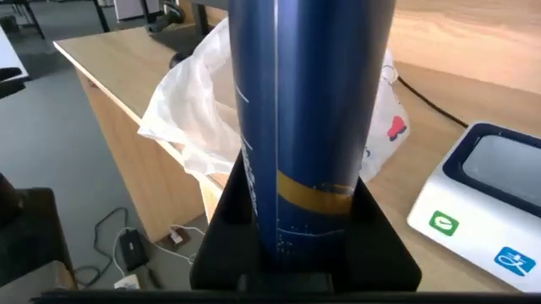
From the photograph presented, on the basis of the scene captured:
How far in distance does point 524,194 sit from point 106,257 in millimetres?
1470

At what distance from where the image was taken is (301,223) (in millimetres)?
65

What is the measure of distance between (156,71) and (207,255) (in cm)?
63.6

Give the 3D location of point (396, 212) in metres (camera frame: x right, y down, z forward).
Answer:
(0.117, 0.056, 0.255)

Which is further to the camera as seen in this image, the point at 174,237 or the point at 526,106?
the point at 174,237

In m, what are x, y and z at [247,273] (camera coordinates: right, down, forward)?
(-0.005, 0.029, 0.065)

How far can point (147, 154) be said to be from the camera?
1.115 m

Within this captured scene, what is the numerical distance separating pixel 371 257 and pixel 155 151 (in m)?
1.168

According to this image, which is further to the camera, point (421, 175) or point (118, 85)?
point (118, 85)

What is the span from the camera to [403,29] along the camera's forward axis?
0.541m

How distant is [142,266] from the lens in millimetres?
1248

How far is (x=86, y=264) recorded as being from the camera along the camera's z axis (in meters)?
1.225

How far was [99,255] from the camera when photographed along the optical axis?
125.4cm

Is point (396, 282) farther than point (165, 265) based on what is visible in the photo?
No

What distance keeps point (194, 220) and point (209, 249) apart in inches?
55.35

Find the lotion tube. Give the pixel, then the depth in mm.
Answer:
[313,101], 49 mm

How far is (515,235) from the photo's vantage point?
17.6 centimetres

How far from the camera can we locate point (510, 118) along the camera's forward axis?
37.4cm
